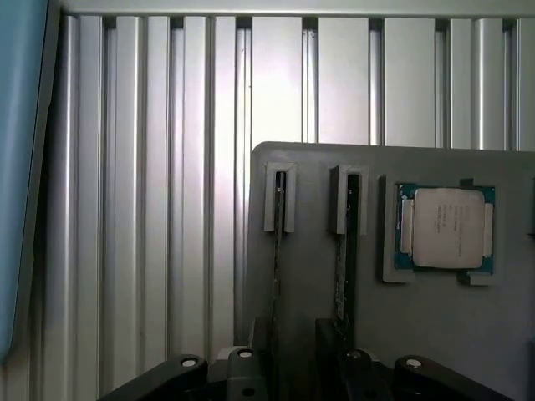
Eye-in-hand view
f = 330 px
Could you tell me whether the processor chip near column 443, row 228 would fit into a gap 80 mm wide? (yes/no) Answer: Yes
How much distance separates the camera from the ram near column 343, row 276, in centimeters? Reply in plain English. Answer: In camera coordinates, the ram near column 343, row 276 has a depth of 17.4 cm.
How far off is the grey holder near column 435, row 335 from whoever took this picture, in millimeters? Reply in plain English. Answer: Relative to the camera, the grey holder near column 435, row 335 sits at a depth of 185 mm.
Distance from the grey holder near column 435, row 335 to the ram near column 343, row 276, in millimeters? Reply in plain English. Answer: Straight-line distance, the ram near column 343, row 276 to the grey holder near column 435, row 335: 67 mm.
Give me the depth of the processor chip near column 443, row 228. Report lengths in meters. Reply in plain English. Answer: The processor chip near column 443, row 228 sits 0.172 m from the camera.
